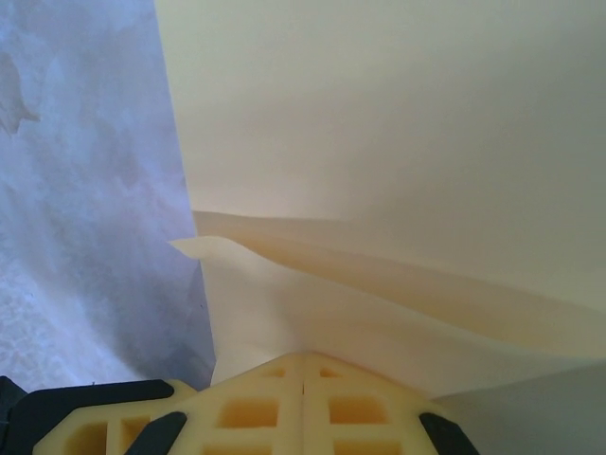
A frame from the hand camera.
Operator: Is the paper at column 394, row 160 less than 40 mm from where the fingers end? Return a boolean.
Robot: false
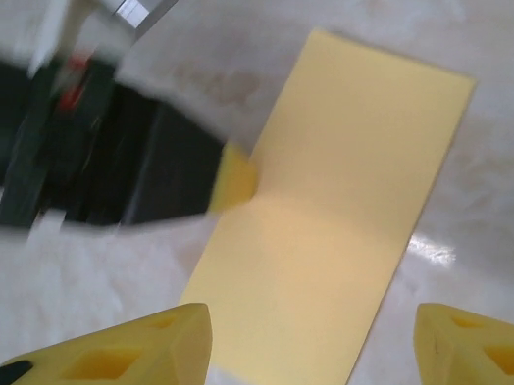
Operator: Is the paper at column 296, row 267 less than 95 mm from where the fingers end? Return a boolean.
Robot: false
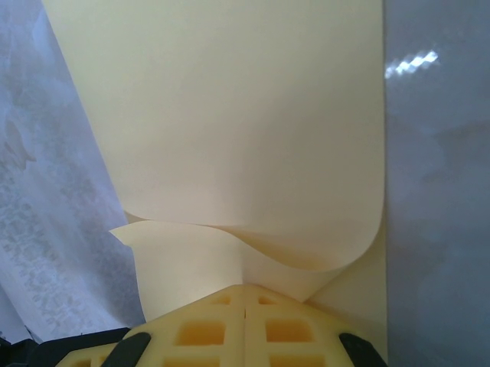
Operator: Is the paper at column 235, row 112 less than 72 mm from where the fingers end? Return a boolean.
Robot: true
